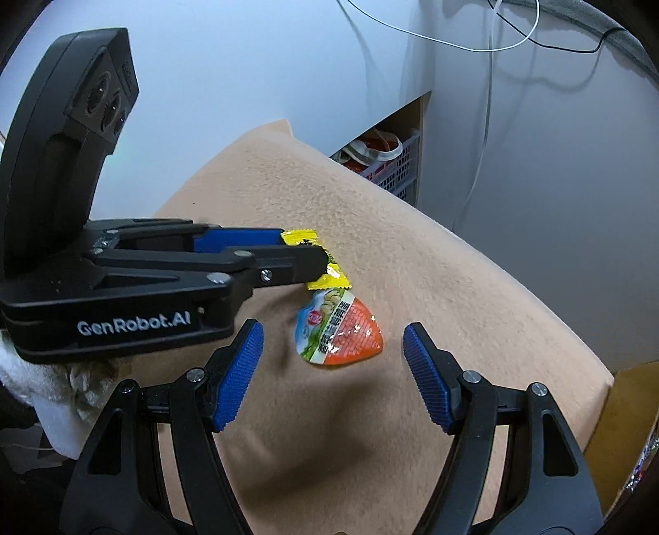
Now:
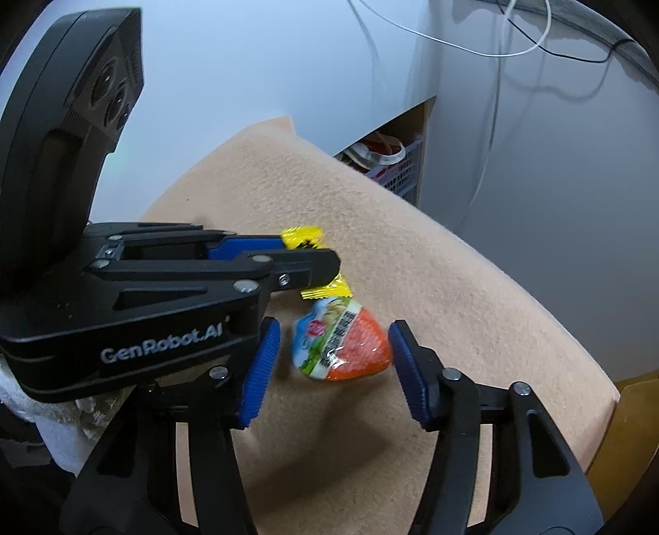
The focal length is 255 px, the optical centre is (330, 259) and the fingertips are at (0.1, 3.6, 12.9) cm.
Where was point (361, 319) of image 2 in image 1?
[355, 308]
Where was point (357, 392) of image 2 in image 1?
[354, 376]
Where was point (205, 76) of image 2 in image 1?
[204, 85]
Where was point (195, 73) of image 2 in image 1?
[194, 81]
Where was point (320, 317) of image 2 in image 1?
[318, 307]
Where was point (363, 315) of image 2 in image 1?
[356, 305]
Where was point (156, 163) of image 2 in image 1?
[161, 167]
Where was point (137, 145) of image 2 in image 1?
[141, 149]
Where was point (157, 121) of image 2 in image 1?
[160, 127]
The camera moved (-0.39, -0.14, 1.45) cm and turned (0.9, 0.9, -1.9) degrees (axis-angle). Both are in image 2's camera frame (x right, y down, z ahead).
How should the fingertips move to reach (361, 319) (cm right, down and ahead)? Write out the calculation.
Match in image 1: (355, 308)
Lens distortion: small
With the camera's turn undone = (355, 308) rotated by (-0.9, -0.9, 1.9) degrees = (349, 313)
Parallax in x = 349 - 361 = -12 px
Pixels from centre = 349 - 330 = 19 px
Depth = (focal length * move right - pixels from centre * move ahead) / parallax = (255 * (-0.39) - 19 * 1.45) / (-12) = (-99.45 - 27.55) / (-12) = -127 / (-12) = 10.6 cm
Right of the camera = (x - centre x) * depth / focal length = (361 - 330) * 10.6 / 255 = 1.3 cm
Down from the camera = (y - centre y) * depth / focal length = (319 - 259) * 10.6 / 255 = 2.5 cm
Offset = (right, down, depth) - fingertips = (1.3, 2.5, 10.6) - (0.1, 3.6, 12.9) = (1.2, -1.1, -2.3) cm
Between the fingers? maybe
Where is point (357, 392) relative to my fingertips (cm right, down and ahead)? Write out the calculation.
Match in image 1: (354, 376)
Lens distortion: too large to triangulate
Depth by eye: about 10.9 cm
Right of the camera: about 1.3 cm
Down from the camera: about 6.3 cm
Offset = (right, down, depth) - fingertips = (1.3, 6.3, 10.9) - (0.1, 3.6, 12.9) = (1.2, 2.7, -2.0) cm
Between the fingers? no
